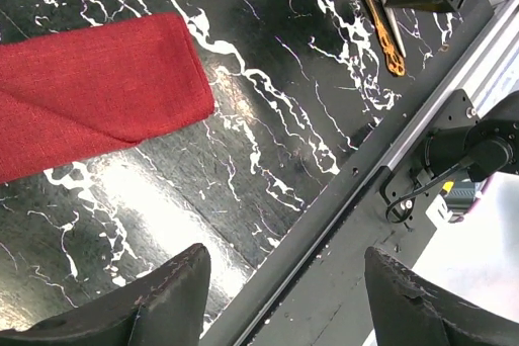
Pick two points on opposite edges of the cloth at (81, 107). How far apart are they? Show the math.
True span ≈ 9.0 cm
Endpoints: (61, 34), (94, 154)
Apparent span = sqrt((94 - 61)^2 + (154 - 34)^2) = 124 px
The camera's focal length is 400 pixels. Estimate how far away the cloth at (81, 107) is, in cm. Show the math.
Distance = focal length * true span / apparent span = 400 * 9.0 / 124 = 29.0 cm
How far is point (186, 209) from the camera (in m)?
0.348
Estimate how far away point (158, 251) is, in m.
0.337
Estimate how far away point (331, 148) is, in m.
0.427
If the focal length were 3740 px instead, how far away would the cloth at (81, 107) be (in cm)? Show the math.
Distance = focal length * true span / apparent span = 3740 * 9.0 / 124 = 271.5 cm
